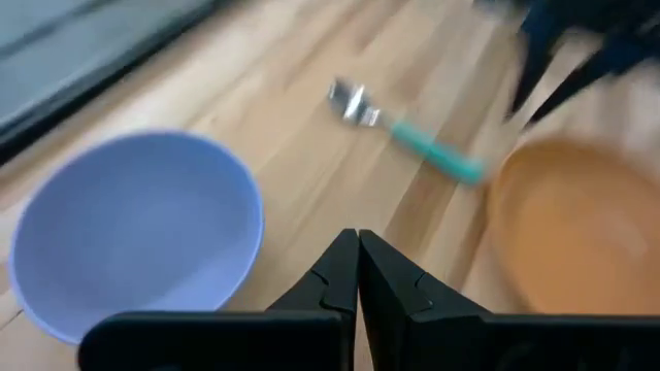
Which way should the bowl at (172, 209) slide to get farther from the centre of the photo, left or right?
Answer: Left
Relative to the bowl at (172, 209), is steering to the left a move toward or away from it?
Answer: Toward
